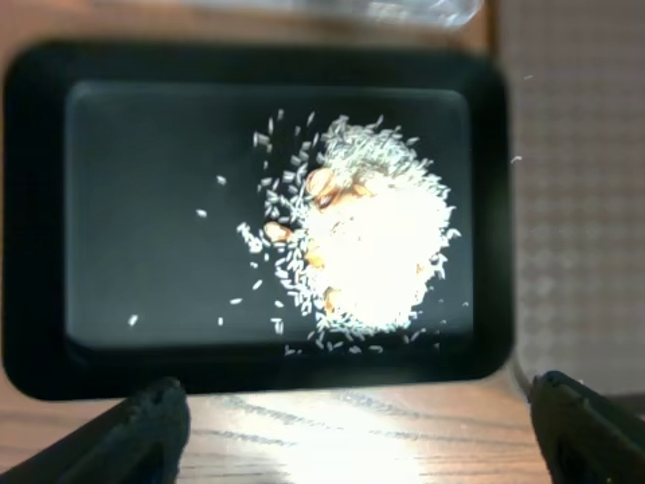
will need to grip the black tray, how wide is it Answer: roughly 27.1 cm
